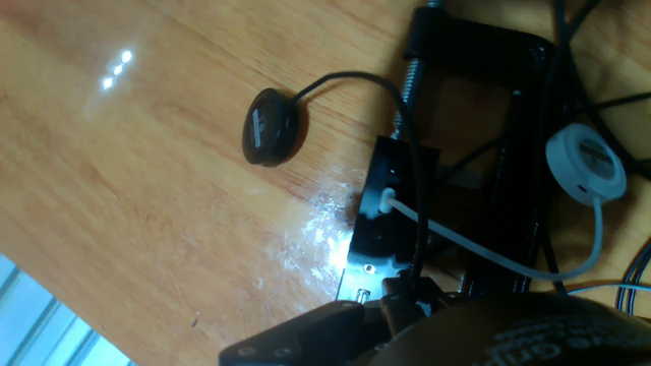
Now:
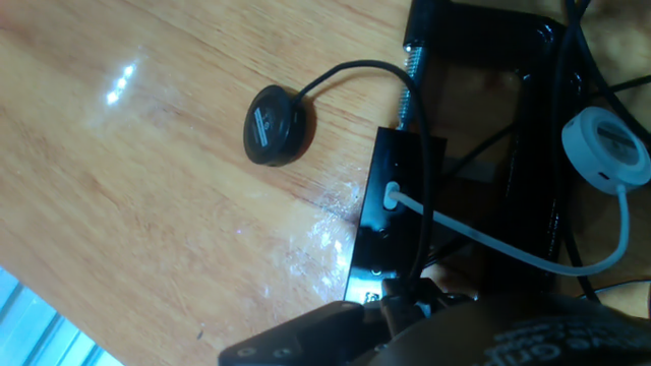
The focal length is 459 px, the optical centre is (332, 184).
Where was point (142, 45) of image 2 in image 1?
[148, 40]
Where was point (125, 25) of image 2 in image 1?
[131, 20]
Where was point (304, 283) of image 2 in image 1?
[297, 276]
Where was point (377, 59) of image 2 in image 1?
[376, 67]
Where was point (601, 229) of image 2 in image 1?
[577, 237]
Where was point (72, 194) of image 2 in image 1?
[73, 183]
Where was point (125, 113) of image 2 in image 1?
[128, 106]
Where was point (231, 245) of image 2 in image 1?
[228, 238]
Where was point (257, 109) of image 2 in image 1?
[256, 110]
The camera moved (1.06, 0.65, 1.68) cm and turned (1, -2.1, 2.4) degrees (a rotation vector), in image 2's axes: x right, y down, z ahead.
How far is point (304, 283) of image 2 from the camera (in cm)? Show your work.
Same point in image 1: (297, 276)
Lens distortion: small
Corrected for the turn = (297, 276) rotated by (-1, 2.1, -2.4) degrees = (318, 285)
Parallax in x = 318 − 304 = 14 px
Pixels from centre = 318 − 332 = -14 px
Depth = (focal length × move right − pixels from centre × move ahead) / parallax = (459 × 1.06 − (-14) × 1.68) / 14 = (486.54 − (-23.52)) / 14 = 510.06 / 14 = 36.4 cm
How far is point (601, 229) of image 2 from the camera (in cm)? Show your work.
Same point in image 1: (577, 237)
Lens distortion: small
Corrected for the turn = (577, 237) rotated by (-1, 2.1, -2.4) degrees = (602, 235)
Parallax in y = 235 − 229 = 6 px, too small to triangulate
Depth ≈ 33.5 cm
